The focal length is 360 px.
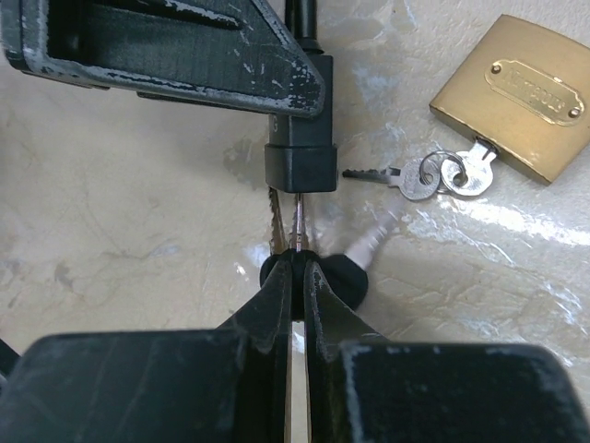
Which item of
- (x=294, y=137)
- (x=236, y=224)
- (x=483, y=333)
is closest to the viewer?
(x=294, y=137)

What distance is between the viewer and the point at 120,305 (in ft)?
0.750

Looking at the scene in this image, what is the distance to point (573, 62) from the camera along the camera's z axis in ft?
0.432

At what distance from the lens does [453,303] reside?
0.507 feet

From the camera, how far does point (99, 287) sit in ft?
0.779

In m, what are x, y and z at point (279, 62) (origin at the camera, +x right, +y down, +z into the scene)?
(-0.007, -0.052, 0.114)

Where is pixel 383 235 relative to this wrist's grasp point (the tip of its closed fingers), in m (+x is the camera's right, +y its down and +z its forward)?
(0.039, -0.014, 0.019)

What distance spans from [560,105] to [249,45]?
11.4cm

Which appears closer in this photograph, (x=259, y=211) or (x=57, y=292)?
(x=259, y=211)

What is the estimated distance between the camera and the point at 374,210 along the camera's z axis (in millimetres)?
171

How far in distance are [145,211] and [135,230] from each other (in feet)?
0.045

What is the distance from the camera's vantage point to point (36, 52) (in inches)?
3.50

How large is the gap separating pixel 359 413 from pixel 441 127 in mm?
156

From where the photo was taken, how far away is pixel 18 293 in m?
0.270

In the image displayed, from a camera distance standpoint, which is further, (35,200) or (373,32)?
(35,200)

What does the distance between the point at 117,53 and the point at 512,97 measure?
0.453ft

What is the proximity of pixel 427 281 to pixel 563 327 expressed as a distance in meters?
0.053

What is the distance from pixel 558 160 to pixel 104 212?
9.93 inches

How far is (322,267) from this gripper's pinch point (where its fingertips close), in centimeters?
2.2

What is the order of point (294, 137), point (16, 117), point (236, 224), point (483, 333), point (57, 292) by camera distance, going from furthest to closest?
point (16, 117) > point (57, 292) > point (236, 224) > point (483, 333) > point (294, 137)

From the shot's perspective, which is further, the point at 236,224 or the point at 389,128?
the point at 236,224

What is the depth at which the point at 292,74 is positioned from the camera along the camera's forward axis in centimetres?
11.7

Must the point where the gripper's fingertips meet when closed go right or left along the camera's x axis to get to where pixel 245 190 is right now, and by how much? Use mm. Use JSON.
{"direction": "left", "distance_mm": 30}

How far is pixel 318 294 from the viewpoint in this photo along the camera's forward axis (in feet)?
0.343

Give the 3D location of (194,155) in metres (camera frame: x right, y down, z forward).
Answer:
(-0.064, -0.043, 0.215)

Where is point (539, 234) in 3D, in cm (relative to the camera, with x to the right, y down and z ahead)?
(9.5, 0.3, 14.4)

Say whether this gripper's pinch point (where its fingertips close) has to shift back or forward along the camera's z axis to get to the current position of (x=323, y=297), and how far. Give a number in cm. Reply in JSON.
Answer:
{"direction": "back", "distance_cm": 4.8}
